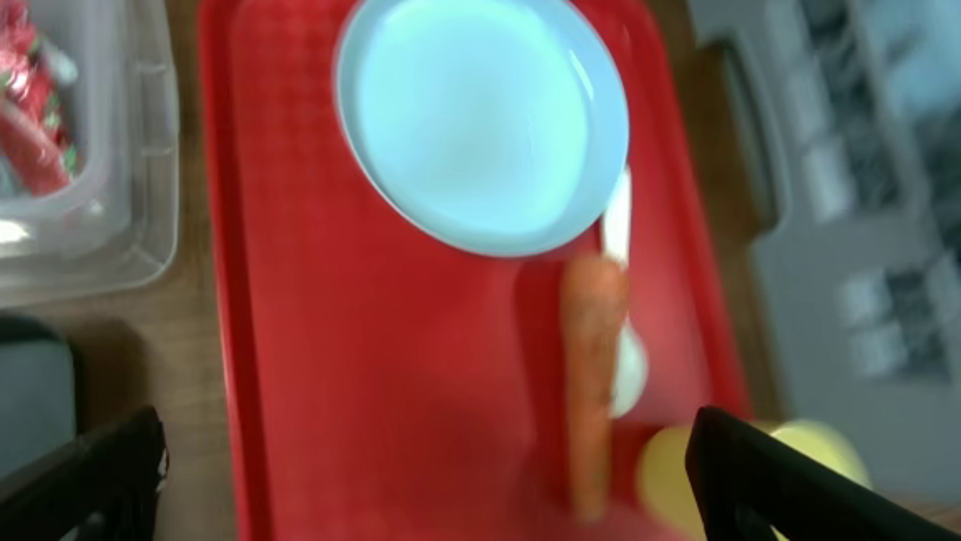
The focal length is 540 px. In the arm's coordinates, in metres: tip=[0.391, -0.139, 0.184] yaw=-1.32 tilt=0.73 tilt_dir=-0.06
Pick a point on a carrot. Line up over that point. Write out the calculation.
Carrot: pixel (593, 294)
Going straight down, the gripper lands at: (325, 392)
Gap right in the image ≈ 0.138 m
Gap up in the image ≈ 0.054 m
Image right, in the arm's axes = (cos(yaw), sin(yaw)) = (cos(-1.32), sin(-1.32)) = (0.248, -0.969)
Image up, in the arm's axes = (-sin(yaw), cos(yaw)) = (0.969, 0.248)
Move = gap right · image right + gap up · image up = 0.138 · (0.248, -0.969) + 0.054 · (0.969, 0.248) = (0.087, -0.120) m
Target = tip + move = (0.391, -0.139) + (0.087, -0.120) = (0.478, -0.259) m
Distance to move = √(0.087² + (-0.120)²) = 0.148 m
Lined up before moving (within 0.02 m)? 0.148 ≥ 0.02, so no
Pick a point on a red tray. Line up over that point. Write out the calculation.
Red tray: pixel (394, 347)
Going straight down, the gripper lands at: (325, 392)
Gap right in the image ≈ 0.036 m
Gap up in the image ≈ 0.024 m
Image right, in the arm's axes = (cos(yaw), sin(yaw)) = (cos(-1.32), sin(-1.32)) = (0.248, -0.969)
Image up, in the arm's axes = (-sin(yaw), cos(yaw)) = (0.969, 0.248)
Move = gap right · image right + gap up · image up = 0.036 · (0.248, -0.969) + 0.024 · (0.969, 0.248) = (0.032, -0.029) m
Target = tip + move = (0.391, -0.139) + (0.032, -0.029) = (0.423, -0.168) m
Distance to move = √(0.032² + (-0.029)²) = 0.043 m
Lined up before moving (within 0.02 m)? 0.043 ≥ 0.02, so no
